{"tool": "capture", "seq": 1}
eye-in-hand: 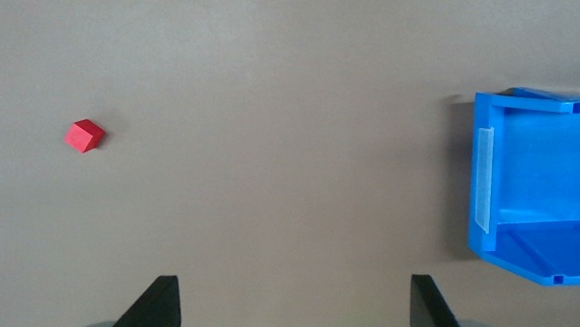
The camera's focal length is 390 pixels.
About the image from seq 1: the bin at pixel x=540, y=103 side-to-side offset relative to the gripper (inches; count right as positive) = +11
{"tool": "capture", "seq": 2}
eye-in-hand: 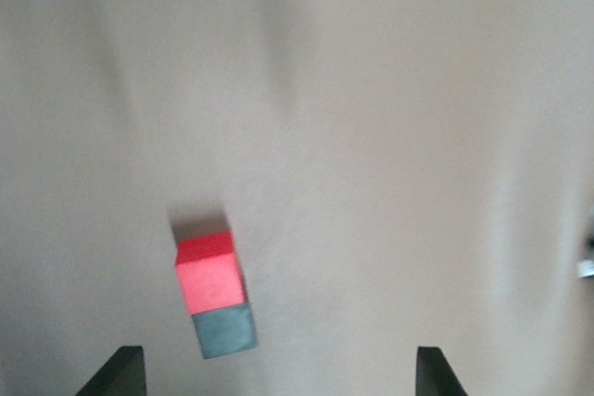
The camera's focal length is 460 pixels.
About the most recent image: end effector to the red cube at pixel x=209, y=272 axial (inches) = 4
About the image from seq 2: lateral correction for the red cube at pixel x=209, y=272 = left
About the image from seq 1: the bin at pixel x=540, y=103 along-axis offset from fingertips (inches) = 12
